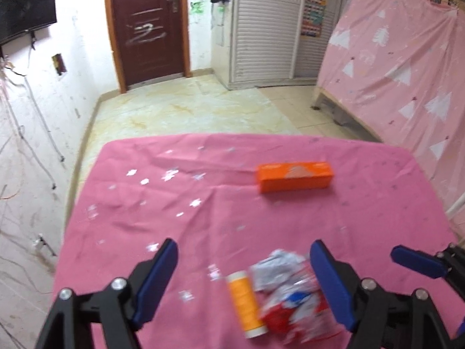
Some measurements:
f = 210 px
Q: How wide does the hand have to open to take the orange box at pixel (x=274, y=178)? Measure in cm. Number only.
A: 3.1
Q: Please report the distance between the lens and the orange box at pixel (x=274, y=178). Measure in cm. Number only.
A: 21.9
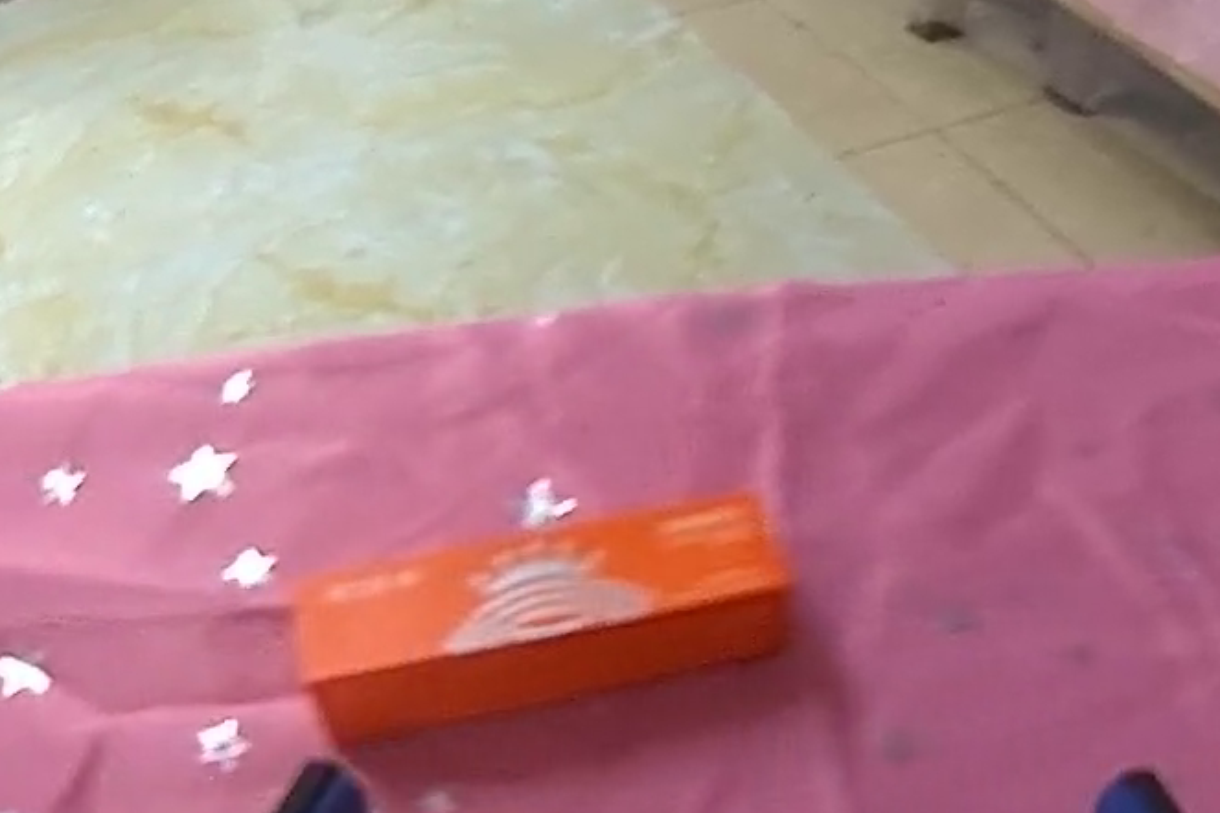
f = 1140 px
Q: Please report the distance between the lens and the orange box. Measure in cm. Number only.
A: 20.2
